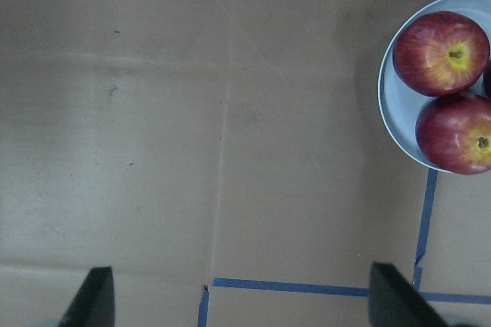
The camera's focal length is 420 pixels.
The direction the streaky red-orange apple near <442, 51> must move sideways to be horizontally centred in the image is left.
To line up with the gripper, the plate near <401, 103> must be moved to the left in this image.
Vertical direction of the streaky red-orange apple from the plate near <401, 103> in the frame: up
